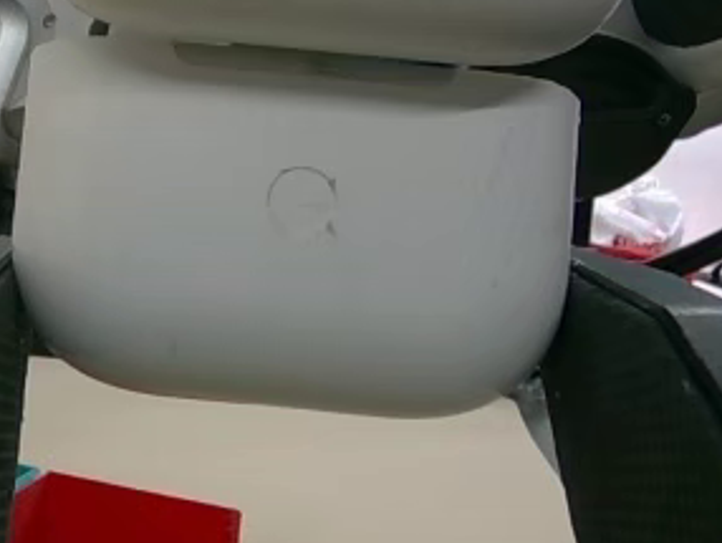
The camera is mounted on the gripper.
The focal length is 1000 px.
> Determine whether the spot at pixel column 132, row 137 is located at a distance greater than 160mm from the camera.
no
> how far apart the spot at pixel column 627, row 51 and the spot at pixel column 622, row 46
[mm]
~2mm
> Of the spot at pixel column 627, row 51 and the spot at pixel column 501, row 332, which sits deeper in the scene?
the spot at pixel column 627, row 51
> Who is nearer to the camera, the spot at pixel column 622, row 46 or the spot at pixel column 321, row 165?
the spot at pixel column 321, row 165
> Has the spot at pixel column 281, row 400 got more than 200mm of space between it and the camera?
no
> What distance separates the spot at pixel column 114, row 357 from the camera (mm)?
~89mm
